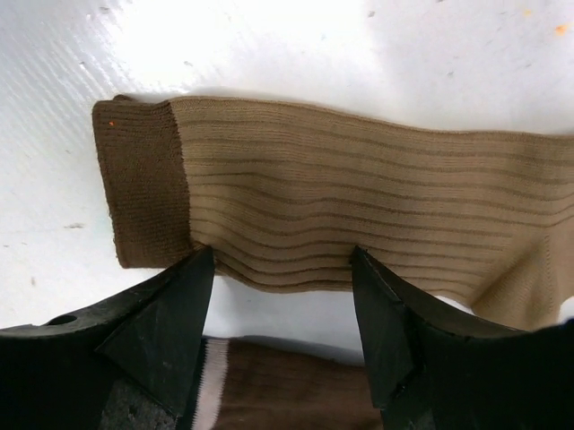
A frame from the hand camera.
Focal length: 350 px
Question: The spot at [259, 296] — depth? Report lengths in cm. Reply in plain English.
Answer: The estimated depth of the spot at [259, 296] from the camera is 16.6 cm.

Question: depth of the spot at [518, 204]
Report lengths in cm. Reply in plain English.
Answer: The z-distance from the camera to the spot at [518, 204] is 14.1 cm.

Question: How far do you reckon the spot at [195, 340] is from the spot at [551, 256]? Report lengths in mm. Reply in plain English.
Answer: Taking depth into account, the spot at [195, 340] and the spot at [551, 256] are 150 mm apart.

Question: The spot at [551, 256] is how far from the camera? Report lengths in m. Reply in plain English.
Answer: The depth of the spot at [551, 256] is 0.150 m.

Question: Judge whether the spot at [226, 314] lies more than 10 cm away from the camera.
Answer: Yes.

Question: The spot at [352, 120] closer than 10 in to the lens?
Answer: Yes.

